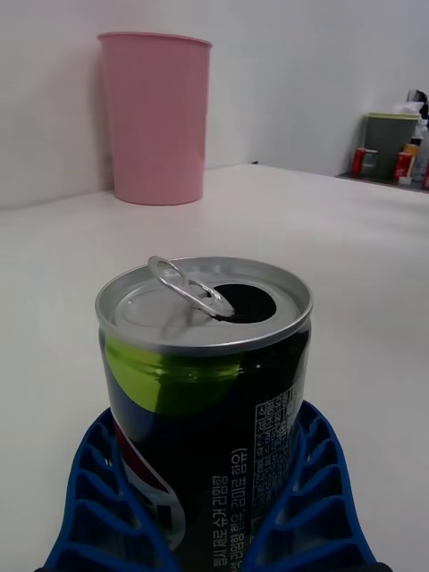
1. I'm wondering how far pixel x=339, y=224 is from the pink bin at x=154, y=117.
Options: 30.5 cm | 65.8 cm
30.5 cm
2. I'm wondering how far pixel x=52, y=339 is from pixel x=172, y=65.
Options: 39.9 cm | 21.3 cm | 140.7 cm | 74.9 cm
39.9 cm
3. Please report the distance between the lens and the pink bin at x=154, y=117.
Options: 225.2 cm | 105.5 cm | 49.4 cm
49.4 cm
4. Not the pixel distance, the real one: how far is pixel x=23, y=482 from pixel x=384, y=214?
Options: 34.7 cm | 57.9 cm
57.9 cm
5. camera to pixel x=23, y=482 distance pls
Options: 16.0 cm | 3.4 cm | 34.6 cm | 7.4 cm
16.0 cm
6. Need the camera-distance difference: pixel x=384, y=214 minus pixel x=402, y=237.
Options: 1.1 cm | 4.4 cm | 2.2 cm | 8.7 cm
8.7 cm
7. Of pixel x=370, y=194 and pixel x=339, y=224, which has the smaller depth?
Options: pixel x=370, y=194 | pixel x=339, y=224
pixel x=339, y=224
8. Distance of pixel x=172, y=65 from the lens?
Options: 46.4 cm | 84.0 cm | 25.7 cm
46.4 cm
